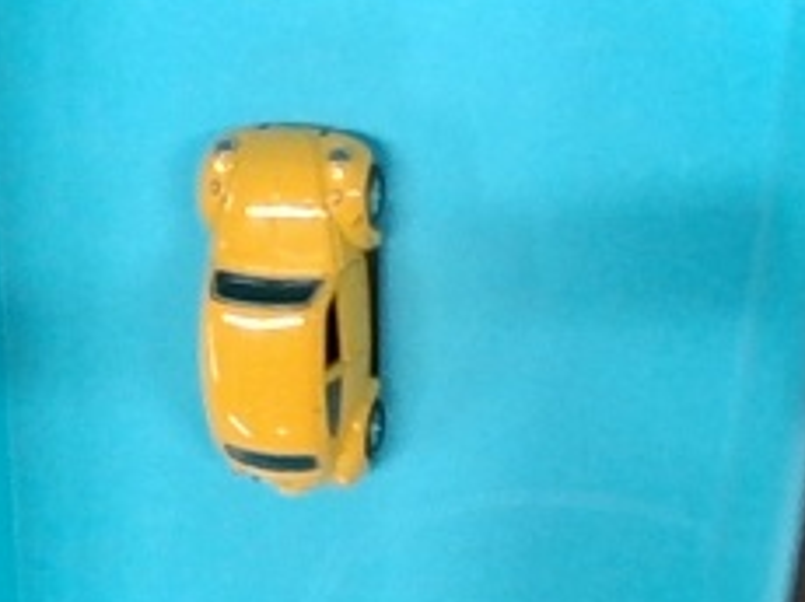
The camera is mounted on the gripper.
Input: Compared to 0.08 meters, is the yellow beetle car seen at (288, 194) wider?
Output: Nope.
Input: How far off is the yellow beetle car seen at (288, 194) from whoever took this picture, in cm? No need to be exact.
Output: I'd say 37 centimeters.
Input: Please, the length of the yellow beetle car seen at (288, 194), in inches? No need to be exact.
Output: It comes to about 4 inches.
